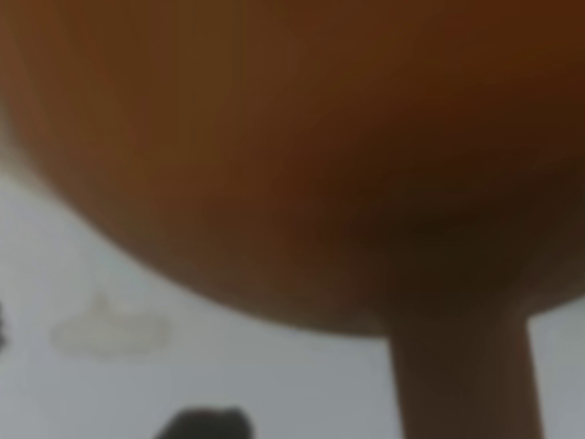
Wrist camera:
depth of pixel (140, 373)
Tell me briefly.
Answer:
In this image, the depth of pixel (140, 373) is roughly 20 cm.
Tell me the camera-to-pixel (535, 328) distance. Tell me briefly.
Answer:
The distance between the lens and pixel (535, 328) is 20 cm.
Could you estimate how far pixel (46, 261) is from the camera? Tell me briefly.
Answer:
Along the camera's viewing axis, pixel (46, 261) is 19 cm out.
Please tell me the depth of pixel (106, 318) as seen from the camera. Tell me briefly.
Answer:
The depth of pixel (106, 318) is 20 cm.
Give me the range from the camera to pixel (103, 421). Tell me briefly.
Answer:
Pixel (103, 421) has a depth from the camera of 20 cm.
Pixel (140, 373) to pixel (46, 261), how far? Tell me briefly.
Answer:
Straight-line distance, pixel (140, 373) to pixel (46, 261): 2 cm.
